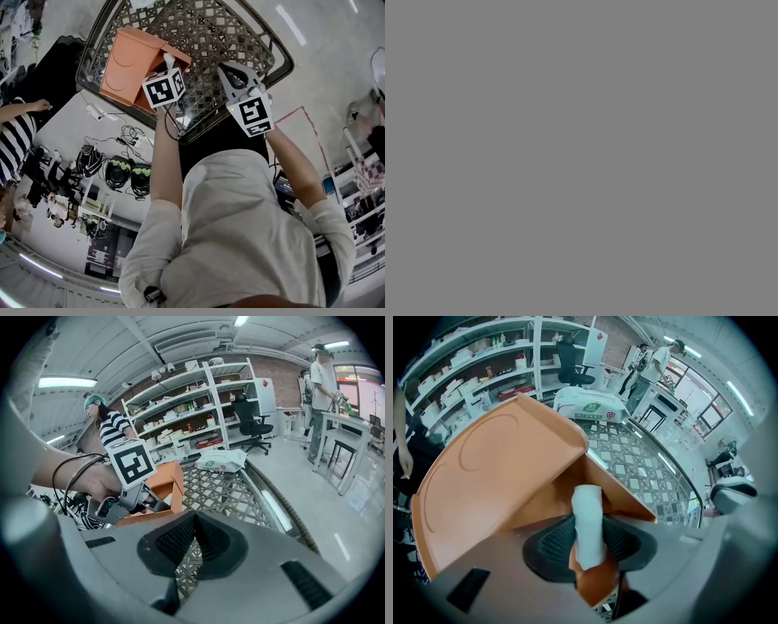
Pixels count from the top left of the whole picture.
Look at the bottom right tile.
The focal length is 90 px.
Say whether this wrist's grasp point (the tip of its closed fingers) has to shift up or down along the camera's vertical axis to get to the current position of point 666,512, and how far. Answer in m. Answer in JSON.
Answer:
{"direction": "down", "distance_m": 0.044}

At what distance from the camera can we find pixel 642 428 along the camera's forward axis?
0.823 feet

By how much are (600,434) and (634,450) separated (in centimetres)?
9.3

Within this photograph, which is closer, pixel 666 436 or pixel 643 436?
pixel 643 436

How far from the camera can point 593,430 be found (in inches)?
8.35

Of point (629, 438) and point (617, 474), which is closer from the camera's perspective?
point (617, 474)

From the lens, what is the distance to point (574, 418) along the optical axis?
7.78 inches

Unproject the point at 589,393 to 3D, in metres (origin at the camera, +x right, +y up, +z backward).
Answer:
(0.006, 0.168, -0.168)

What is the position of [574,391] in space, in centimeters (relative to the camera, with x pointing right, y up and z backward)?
(-2.6, 17.4, -16.5)

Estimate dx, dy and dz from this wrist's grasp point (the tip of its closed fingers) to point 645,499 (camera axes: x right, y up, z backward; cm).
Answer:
(10.8, -0.8, -4.9)

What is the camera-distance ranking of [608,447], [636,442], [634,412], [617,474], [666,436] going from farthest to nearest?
1. [666,436]
2. [634,412]
3. [636,442]
4. [608,447]
5. [617,474]

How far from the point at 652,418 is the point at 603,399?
110.38 inches

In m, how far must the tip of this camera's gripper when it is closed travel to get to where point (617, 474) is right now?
0.090

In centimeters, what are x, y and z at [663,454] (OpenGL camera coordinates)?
(23.7, 4.7, -22.7)

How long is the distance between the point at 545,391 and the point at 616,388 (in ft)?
8.447

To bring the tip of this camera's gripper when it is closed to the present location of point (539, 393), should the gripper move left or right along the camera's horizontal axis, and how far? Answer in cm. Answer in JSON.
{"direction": "left", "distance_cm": 87.8}

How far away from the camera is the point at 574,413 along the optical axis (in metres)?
0.183

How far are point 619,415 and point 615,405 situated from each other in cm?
3.3

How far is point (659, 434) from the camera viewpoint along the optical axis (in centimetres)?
169.0

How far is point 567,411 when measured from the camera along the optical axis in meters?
0.178

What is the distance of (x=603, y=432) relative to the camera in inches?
8.47

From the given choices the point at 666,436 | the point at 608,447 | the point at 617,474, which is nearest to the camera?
the point at 617,474

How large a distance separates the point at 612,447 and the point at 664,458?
0.579ft

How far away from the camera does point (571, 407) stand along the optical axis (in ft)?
0.551

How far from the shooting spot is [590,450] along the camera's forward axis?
18.3 centimetres

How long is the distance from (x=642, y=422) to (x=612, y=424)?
2.091 m

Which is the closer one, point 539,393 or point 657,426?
point 539,393
